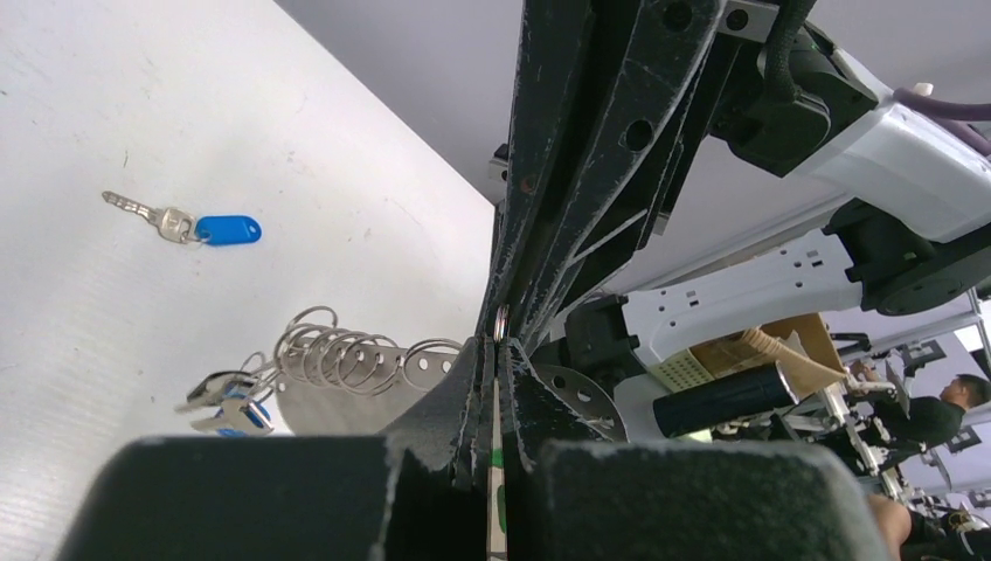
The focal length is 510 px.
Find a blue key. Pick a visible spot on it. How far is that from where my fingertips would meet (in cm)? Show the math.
Where the fingertips would meet: at (496, 347), depth ≈ 14.9 cm
Blue key: at (223, 228), depth ≈ 36.0 cm
Forward = object depth - fingertip depth = 36.0 - 14.9 = 21.1 cm
Right of the fingertips ≈ -19.7 cm
Down from the fingertips ≈ -5.9 cm
Total distance = sqrt(forward^2 + right^2 + down^2) = sqrt(21.1^2 + (-19.7)^2 + (-5.9)^2) = 29.5 cm
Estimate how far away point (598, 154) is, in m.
0.157
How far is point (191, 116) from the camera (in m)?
0.385
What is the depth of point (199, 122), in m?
0.389
